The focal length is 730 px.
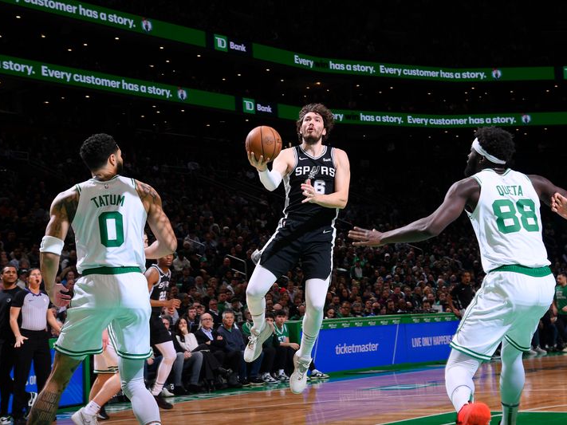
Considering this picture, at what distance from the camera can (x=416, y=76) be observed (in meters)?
35.7

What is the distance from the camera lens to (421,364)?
18268mm

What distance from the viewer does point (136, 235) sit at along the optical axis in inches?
213

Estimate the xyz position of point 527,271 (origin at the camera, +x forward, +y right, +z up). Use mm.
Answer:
(5107, 1713, -414)

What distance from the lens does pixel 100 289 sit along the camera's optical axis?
518 centimetres

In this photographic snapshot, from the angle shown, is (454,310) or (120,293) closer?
(120,293)

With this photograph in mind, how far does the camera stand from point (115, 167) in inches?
218

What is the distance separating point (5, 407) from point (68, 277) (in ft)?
14.1

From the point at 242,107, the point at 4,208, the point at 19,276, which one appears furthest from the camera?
the point at 242,107

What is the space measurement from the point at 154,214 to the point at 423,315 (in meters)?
14.2

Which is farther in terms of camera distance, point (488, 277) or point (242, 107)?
point (242, 107)

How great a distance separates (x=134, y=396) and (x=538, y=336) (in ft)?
55.9

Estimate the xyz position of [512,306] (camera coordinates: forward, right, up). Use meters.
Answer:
(4.99, 1.57, -0.65)

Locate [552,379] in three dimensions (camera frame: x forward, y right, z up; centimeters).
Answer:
(1265, 467, -291)

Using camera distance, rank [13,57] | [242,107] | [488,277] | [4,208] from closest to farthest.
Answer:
1. [488,277]
2. [4,208]
3. [13,57]
4. [242,107]

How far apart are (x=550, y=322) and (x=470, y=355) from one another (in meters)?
16.2

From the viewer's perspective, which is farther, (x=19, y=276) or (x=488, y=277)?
(x=19, y=276)

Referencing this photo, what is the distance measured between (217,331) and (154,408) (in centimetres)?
868

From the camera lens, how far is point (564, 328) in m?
20.6

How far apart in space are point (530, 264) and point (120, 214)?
296cm

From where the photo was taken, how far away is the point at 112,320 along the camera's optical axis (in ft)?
17.5

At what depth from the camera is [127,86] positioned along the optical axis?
26.8 meters

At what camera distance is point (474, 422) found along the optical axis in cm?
464
